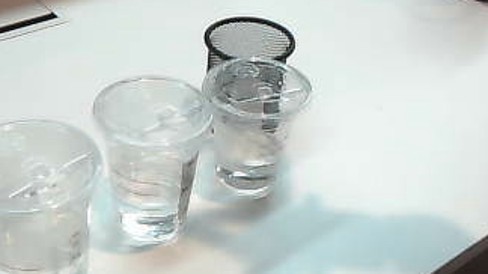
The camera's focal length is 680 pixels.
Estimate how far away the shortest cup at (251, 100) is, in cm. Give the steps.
Physical span: about 12.2 cm
Opposite edges: (219, 179), (269, 58)
Apparent span = sqrt((269 - 219)^2 + (179 - 58)^2) = 131 px
Distance = focal length * physical span / apparent span = 680 * 12.2 / 131 = 63.3 cm
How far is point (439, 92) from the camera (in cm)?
80.7
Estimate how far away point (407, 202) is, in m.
0.657
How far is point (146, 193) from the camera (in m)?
0.552
